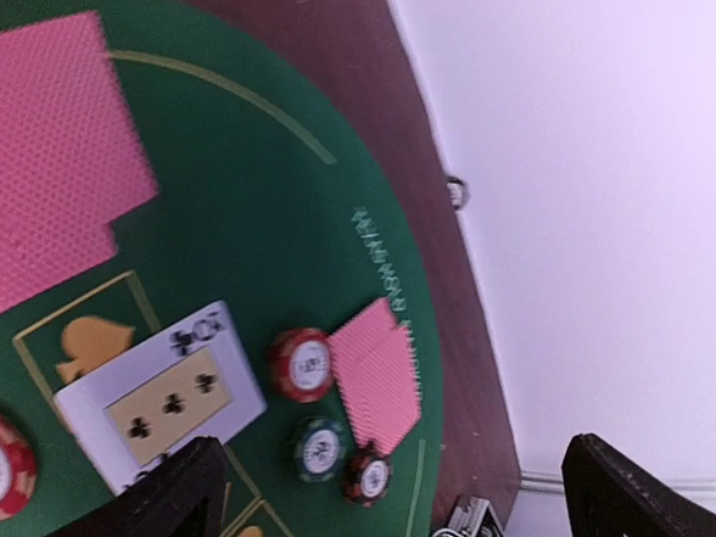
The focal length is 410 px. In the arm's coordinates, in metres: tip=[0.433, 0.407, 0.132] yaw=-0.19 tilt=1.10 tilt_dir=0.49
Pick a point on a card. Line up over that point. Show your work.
Card: at (182, 386)
Spot straight below the gripper: (176, 402)
Offset right in the image ≈ 0.003 m
Offset up in the image ≈ 0.007 m
Image right, in the arm's axes = (cos(yaw), sin(yaw)) = (cos(-0.19), sin(-0.19)) = (0.982, -0.189)
Image up, in the arm's axes = (-sin(yaw), cos(yaw)) = (0.189, 0.982)
Move = offset right × image right + offset up × image up = 0.003 × (0.982, -0.189) + 0.007 × (0.189, 0.982) = (0.004, 0.006) m
New position = tip + move = (0.433, 0.407) + (0.004, 0.006) = (0.437, 0.413) m
Length of the move = √(0.004² + 0.006²) = 0.007 m
Already lined up (within 0.02 m)? 0.007 < 0.02, so yes
